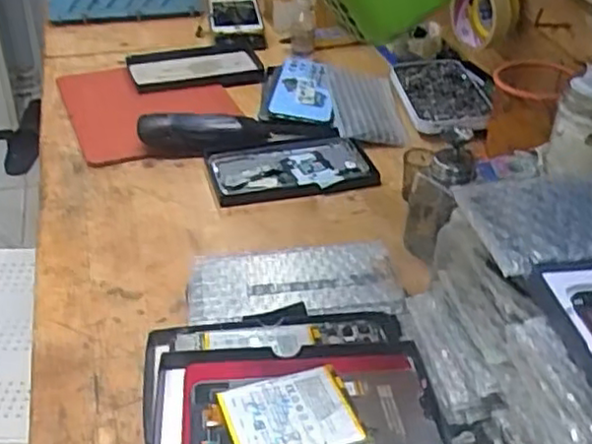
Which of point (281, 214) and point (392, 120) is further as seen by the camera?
point (392, 120)

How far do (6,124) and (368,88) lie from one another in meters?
1.528

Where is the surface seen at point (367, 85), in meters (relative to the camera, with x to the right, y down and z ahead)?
(0.092, -0.176, 0.902)

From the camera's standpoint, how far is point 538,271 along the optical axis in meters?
0.382

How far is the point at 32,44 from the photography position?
216.5cm

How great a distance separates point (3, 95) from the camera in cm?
206.8

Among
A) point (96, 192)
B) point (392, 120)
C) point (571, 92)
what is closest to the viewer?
point (571, 92)

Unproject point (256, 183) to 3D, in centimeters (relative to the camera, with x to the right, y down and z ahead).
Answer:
(-4.1, -4.0, 73.0)

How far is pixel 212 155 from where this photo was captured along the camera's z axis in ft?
2.521

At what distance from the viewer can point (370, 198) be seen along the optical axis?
728mm

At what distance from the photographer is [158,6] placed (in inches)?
41.44

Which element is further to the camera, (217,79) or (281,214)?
(217,79)

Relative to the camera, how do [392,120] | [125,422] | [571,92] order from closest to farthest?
[125,422] → [571,92] → [392,120]

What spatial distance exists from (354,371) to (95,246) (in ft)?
0.954

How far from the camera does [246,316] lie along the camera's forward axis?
20.95 inches

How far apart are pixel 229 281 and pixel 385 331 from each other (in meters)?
0.131

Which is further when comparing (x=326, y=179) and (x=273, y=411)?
(x=326, y=179)

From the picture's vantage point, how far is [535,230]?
408mm

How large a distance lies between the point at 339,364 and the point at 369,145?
0.376m

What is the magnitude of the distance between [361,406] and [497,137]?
0.425 meters

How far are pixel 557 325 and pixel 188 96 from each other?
0.618 m

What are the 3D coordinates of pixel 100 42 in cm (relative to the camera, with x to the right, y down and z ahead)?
(-28.0, -25.8, 99.6)

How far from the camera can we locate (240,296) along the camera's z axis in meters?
0.556
